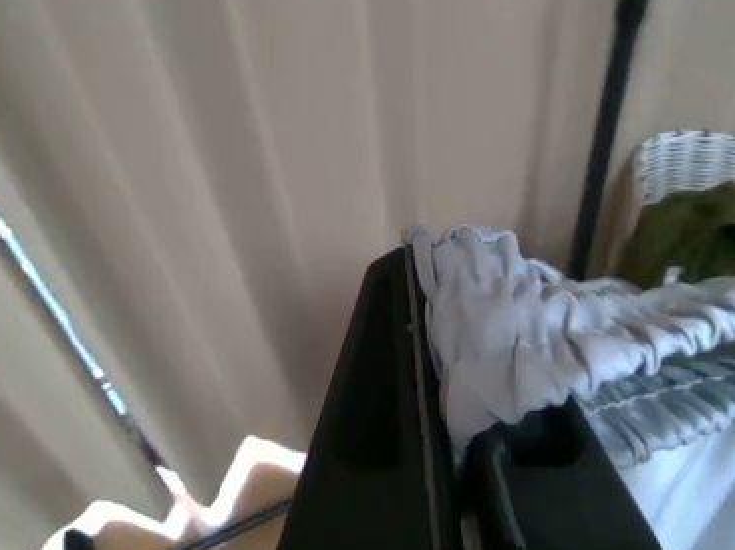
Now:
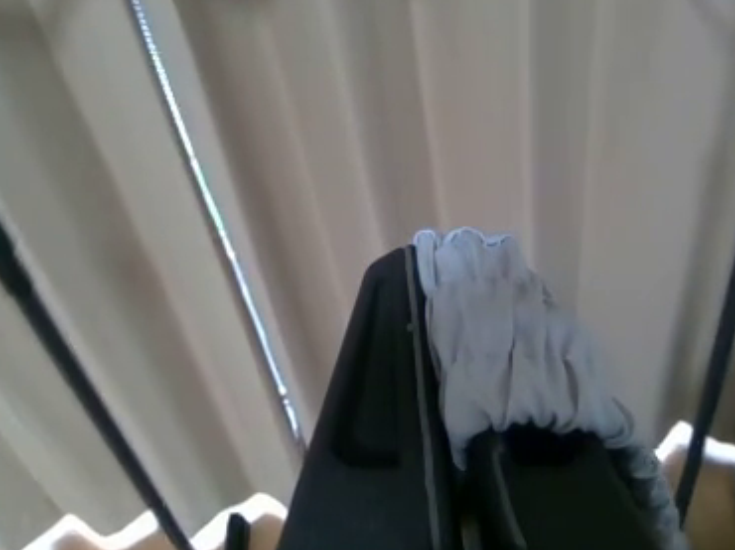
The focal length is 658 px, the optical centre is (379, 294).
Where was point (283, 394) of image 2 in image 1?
[100, 377]
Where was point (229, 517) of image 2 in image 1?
[64, 536]
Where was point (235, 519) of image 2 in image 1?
[72, 536]
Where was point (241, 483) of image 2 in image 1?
[69, 495]
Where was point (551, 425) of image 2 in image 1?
on the gripper
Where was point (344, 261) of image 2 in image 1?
[150, 196]
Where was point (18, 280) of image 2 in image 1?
out of view
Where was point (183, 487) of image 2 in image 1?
out of view
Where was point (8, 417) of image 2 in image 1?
out of view
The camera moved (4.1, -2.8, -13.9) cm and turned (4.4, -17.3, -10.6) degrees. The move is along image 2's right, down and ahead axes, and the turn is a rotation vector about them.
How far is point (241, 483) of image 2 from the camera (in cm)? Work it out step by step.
In image 1: (69, 495)
Lens distortion: small
Corrected for the turn = (69, 495) rotated by (-4.4, 17.3, 10.6) degrees = (250, 490)
Disparity in x = 250 - 241 = 9 px, too small to triangulate
Estimated depth ≈ 125.1 cm
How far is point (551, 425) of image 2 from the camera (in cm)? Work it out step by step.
In image 1: it moves with the camera, so can't triangulate
Estimated depth ≈ 8.9 cm
